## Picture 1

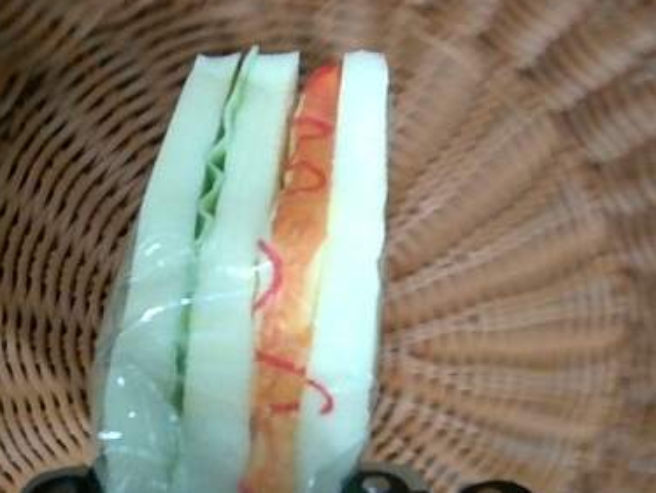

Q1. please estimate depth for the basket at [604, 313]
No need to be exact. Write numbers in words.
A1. Twenty-one centimetres.

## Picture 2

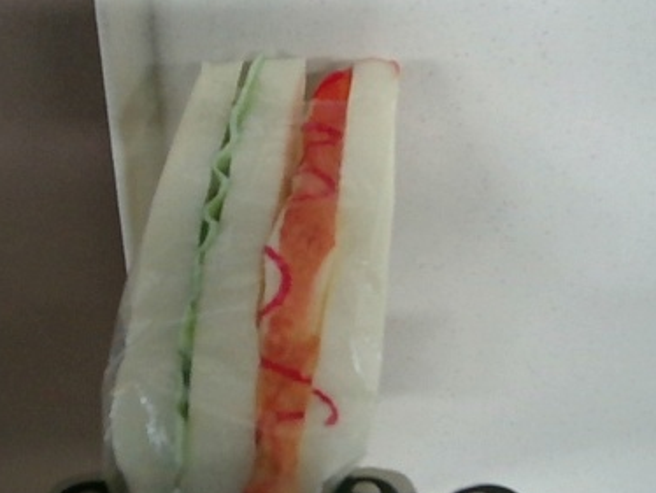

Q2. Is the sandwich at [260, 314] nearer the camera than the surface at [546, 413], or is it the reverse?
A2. The sandwich at [260, 314].

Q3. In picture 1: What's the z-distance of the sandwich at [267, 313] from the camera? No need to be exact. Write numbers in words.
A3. Thirteen centimetres.

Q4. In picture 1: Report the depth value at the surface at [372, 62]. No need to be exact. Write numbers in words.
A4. Sixteen centimetres.

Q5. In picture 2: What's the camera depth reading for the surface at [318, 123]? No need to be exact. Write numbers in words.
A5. Fifteen centimetres.

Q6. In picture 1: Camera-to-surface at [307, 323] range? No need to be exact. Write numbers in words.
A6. Thirteen centimetres.

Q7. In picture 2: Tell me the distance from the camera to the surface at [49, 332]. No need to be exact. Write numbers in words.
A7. Twenty-two centimetres.

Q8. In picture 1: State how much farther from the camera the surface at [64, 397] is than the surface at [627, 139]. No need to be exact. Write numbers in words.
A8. Three centimetres.

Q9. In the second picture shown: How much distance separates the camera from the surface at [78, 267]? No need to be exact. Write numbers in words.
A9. Twenty-one centimetres.

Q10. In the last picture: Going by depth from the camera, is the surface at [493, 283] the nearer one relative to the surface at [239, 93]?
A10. No.

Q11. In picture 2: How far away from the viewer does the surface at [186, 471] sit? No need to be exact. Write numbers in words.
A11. Eleven centimetres.

